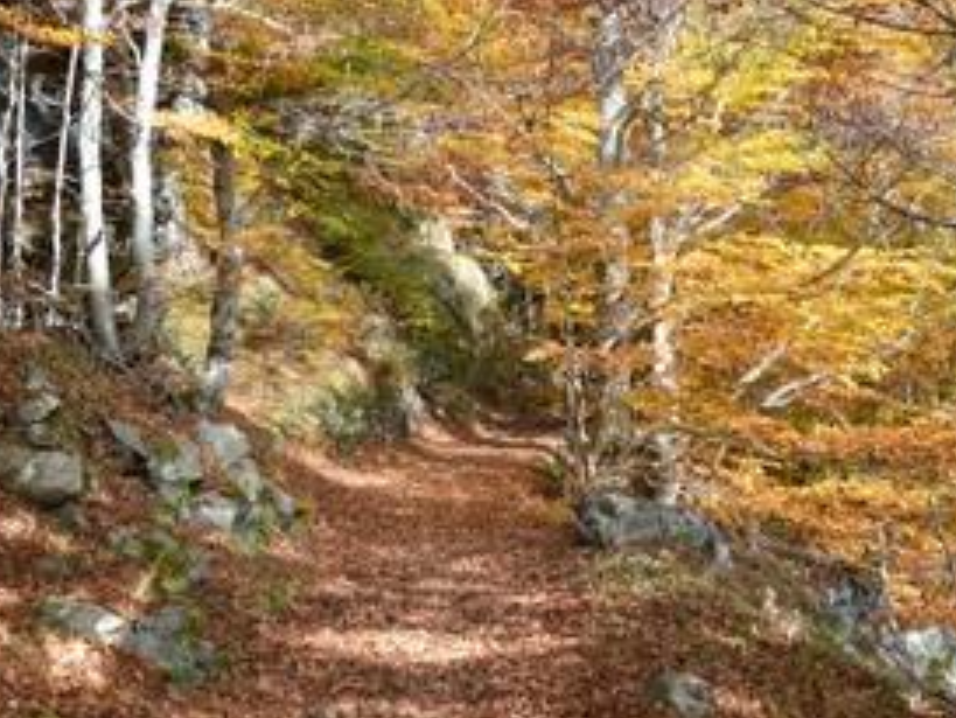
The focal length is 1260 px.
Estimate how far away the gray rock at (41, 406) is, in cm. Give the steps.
Endpoints: (17, 419), (59, 397)
Physical span ≈ 34.1 cm
Apparent span = √((59 − 17)² + (419 − 397)²) = 47 px
Distance from the camera = focal length × physical span ÷ apparent span = 1260 × 34.1 ÷ 47 = 914.2 cm
